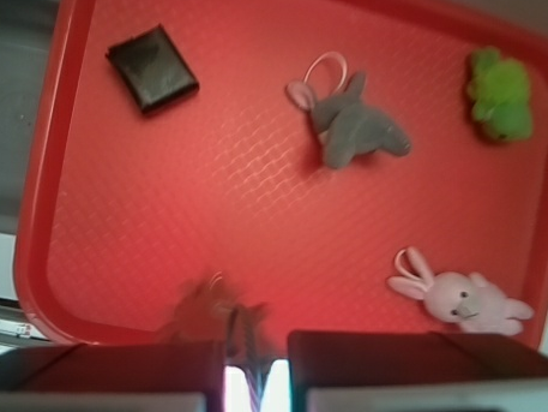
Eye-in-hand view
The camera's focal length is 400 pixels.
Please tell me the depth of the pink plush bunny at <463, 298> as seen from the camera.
299 millimetres

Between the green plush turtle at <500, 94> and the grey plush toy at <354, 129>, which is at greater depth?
the green plush turtle

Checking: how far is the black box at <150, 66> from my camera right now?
253 millimetres

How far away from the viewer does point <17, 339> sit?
249 millimetres

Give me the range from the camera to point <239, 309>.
289 millimetres

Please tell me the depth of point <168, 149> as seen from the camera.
278 millimetres

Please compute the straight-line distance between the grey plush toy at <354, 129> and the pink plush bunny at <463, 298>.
155 millimetres

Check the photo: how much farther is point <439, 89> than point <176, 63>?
67 millimetres

